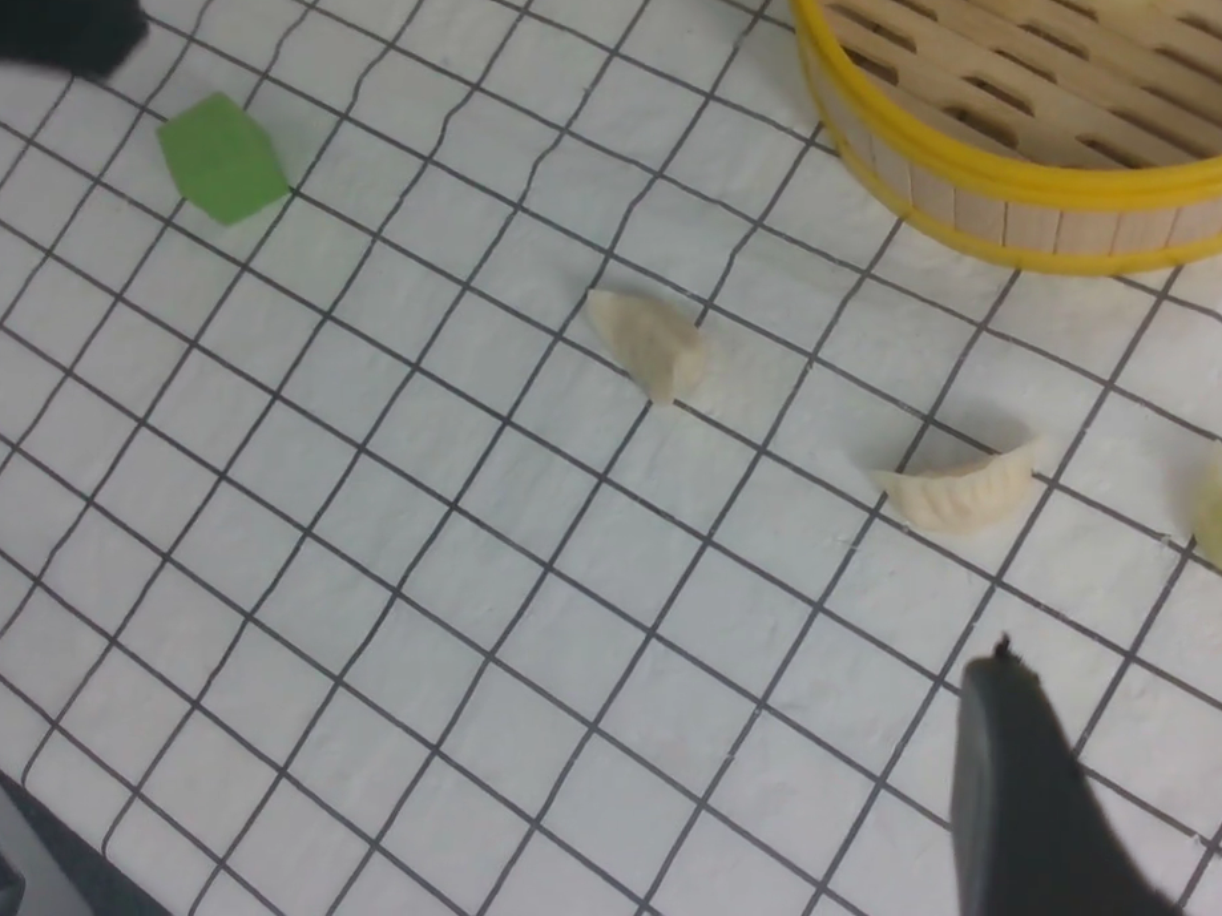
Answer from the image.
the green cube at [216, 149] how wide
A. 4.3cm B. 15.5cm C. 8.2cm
A
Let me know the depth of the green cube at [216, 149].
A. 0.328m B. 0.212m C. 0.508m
C
